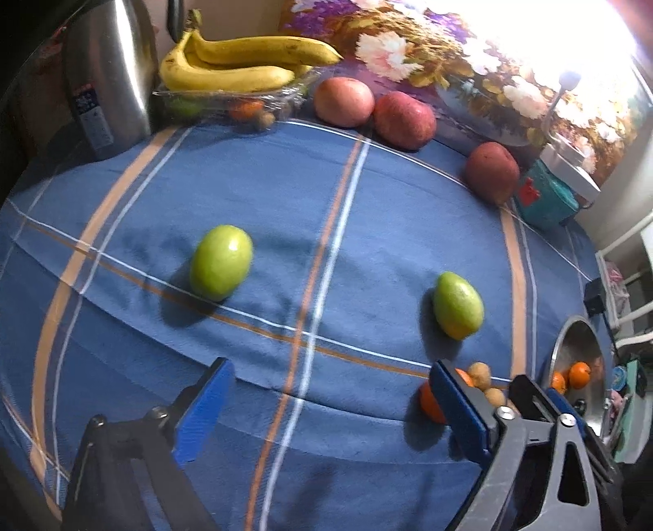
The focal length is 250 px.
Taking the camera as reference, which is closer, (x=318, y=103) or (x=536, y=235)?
(x=318, y=103)

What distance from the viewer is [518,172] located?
223 mm

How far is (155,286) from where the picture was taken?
0.504 feet

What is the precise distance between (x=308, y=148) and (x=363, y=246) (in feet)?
0.41

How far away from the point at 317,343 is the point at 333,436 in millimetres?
65

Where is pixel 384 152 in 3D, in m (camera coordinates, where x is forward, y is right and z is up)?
(0.251, 0.061, 0.153)

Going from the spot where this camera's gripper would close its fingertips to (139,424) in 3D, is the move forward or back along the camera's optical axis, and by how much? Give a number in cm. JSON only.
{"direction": "back", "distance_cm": 8.2}

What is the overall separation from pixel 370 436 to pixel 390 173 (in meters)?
0.24

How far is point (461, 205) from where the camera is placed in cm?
24.5

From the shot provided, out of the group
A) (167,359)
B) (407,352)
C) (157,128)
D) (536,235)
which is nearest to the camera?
(167,359)

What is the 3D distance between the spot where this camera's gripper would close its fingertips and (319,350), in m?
0.04

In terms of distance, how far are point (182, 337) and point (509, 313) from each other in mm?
287

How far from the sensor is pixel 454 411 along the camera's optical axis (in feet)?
0.26

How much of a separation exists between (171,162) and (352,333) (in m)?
0.24

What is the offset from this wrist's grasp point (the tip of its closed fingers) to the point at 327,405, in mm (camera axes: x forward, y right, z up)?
(21, -1, -42)

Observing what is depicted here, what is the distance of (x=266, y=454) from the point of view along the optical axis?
0.431ft

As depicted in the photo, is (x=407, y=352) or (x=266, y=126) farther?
(x=266, y=126)

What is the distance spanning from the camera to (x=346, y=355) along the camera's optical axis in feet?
0.55

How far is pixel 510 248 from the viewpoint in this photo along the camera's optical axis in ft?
0.79

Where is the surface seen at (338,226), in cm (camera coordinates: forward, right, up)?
(20.2, 0.7, 5.0)

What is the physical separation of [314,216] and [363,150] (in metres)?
0.11

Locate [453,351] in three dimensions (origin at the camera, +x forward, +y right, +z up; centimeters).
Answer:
(18.2, 10.0, -5.1)

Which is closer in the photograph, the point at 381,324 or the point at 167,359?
the point at 167,359

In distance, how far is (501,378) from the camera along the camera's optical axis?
0.596 ft

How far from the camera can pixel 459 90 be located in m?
0.22

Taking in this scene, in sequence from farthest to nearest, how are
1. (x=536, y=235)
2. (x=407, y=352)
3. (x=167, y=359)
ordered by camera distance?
(x=536, y=235)
(x=407, y=352)
(x=167, y=359)

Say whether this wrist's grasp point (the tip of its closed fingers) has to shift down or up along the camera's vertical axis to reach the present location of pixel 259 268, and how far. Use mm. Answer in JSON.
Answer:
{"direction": "up", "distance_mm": 49}
